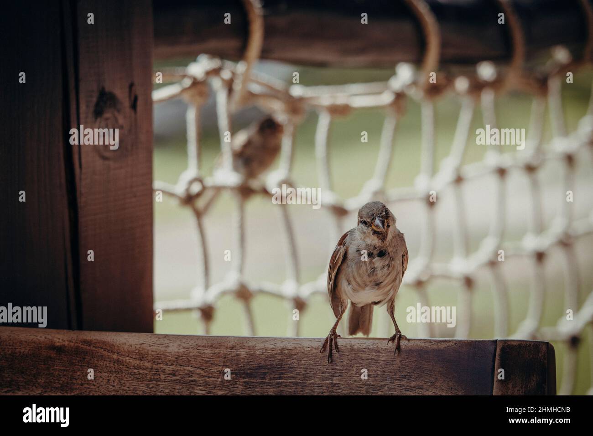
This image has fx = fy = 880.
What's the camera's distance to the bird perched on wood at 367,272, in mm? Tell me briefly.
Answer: In camera coordinates, the bird perched on wood at 367,272 has a depth of 627 mm.
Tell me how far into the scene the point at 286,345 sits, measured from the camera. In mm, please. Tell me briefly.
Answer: The point at 286,345 sits 553 mm from the camera.
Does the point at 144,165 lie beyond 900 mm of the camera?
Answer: no
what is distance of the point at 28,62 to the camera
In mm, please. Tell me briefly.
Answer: The camera sees the point at 28,62 at a depth of 580 mm.
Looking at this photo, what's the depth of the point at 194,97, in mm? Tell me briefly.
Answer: The distance from the camera to the point at 194,97 is 819 mm.
